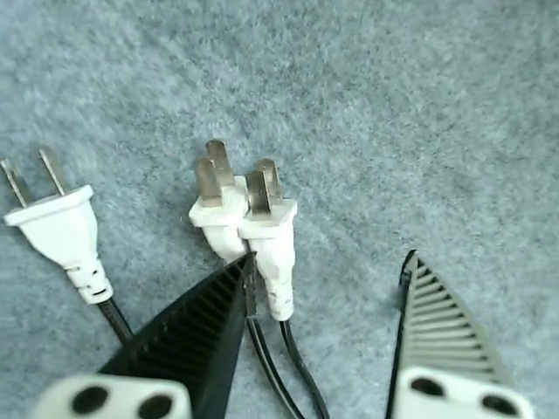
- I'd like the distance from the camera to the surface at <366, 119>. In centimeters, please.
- approx. 12.6 cm
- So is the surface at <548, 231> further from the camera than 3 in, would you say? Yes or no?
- yes
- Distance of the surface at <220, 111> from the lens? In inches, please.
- approx. 4.9 in
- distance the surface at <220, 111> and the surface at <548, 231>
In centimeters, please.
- approx. 12.1 cm
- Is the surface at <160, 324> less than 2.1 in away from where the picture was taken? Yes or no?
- no
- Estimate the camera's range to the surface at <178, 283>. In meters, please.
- approx. 0.141 m
